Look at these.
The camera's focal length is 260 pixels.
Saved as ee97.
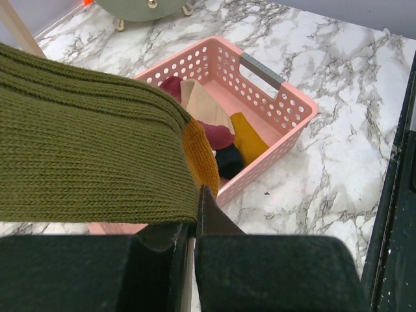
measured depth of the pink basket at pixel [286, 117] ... 370 mm
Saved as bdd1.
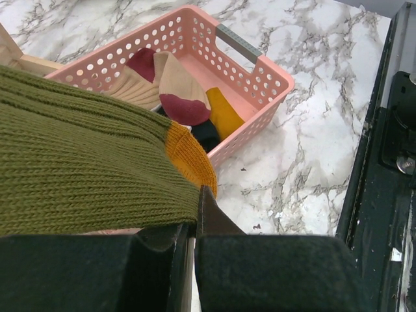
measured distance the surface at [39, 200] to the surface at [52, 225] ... 10 mm
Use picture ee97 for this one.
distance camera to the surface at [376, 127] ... 404 mm
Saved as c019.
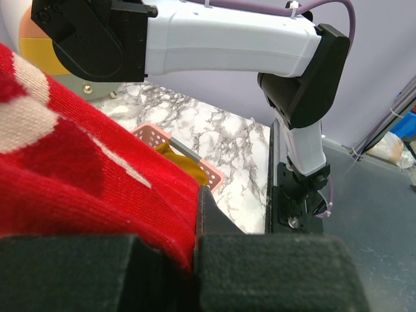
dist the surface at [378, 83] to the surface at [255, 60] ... 636 mm
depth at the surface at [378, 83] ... 709 mm
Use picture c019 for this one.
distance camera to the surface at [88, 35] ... 163 mm
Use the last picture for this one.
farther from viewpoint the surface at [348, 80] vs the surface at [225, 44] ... the surface at [348, 80]
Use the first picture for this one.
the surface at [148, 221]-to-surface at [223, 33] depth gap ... 444 mm
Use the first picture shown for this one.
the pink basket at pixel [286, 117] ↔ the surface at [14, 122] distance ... 342 mm
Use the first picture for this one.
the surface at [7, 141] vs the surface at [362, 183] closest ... the surface at [7, 141]
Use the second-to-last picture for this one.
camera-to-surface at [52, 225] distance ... 88 mm
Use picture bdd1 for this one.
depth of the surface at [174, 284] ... 65 mm
